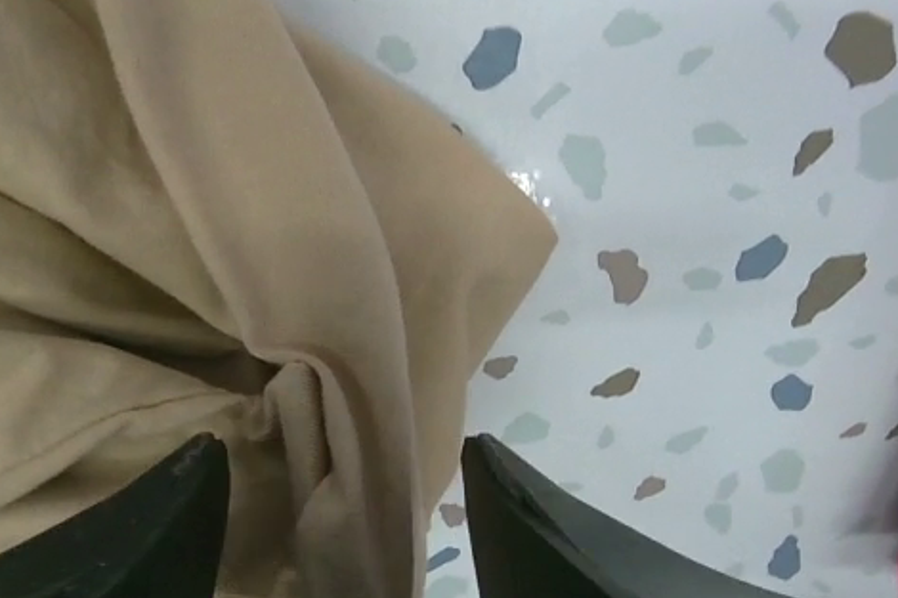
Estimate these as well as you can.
The side of the gripper that the beige cloth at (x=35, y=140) is on is the left.
The beige cloth lies ahead of the gripper tips, along the gripper axis, by 45 mm.
